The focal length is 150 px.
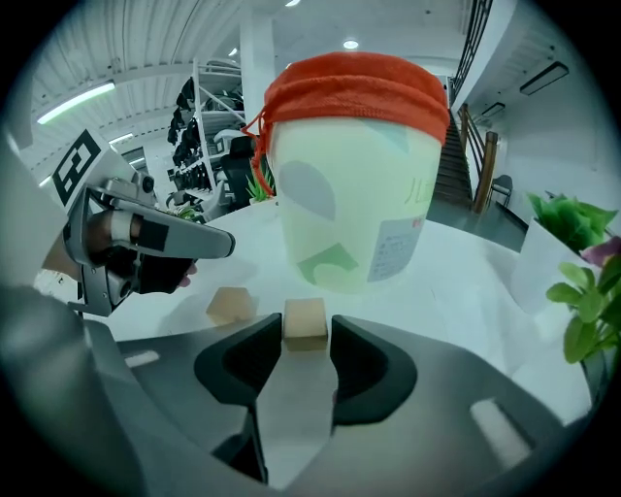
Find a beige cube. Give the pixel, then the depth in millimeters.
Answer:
[306,320], 98 millimeters

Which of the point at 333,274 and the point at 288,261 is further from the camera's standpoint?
the point at 288,261

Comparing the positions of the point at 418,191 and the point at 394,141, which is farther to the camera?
the point at 418,191

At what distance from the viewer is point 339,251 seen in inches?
4.68

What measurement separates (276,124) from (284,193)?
0.055m

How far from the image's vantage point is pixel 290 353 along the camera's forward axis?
100 mm

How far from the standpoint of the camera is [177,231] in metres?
0.085

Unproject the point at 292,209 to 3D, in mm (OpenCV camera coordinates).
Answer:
(-14, -30, 123)

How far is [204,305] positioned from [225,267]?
66 mm

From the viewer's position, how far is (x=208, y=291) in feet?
0.513

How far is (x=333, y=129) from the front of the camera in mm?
72

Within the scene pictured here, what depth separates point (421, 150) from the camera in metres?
0.071

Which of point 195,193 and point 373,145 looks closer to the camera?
point 373,145

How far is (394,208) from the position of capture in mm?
93

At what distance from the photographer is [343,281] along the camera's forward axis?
0.446 ft

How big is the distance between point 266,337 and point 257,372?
0.070 feet

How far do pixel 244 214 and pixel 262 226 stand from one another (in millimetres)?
117

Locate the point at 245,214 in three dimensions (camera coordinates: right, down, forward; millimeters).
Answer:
(-167, -81, 370)
